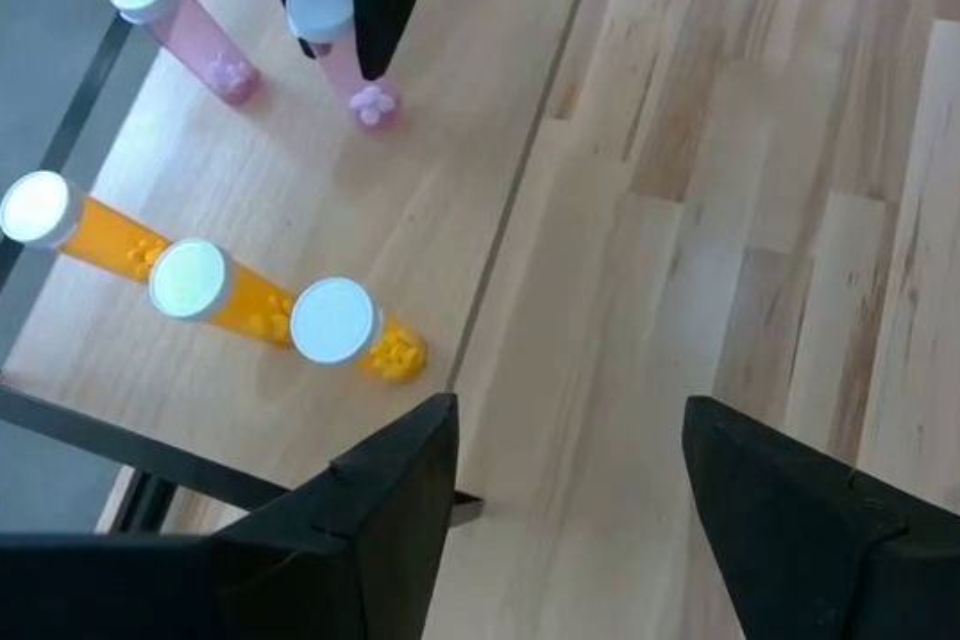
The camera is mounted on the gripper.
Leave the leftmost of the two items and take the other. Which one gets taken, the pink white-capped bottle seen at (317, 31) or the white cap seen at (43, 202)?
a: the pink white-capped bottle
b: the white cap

a: the pink white-capped bottle

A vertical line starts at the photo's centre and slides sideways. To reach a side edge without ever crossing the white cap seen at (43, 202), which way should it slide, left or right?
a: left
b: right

b: right

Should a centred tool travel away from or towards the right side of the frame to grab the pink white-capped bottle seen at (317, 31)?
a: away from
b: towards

a: away from

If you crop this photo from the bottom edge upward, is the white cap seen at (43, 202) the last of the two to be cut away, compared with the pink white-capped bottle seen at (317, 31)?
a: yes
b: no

b: no

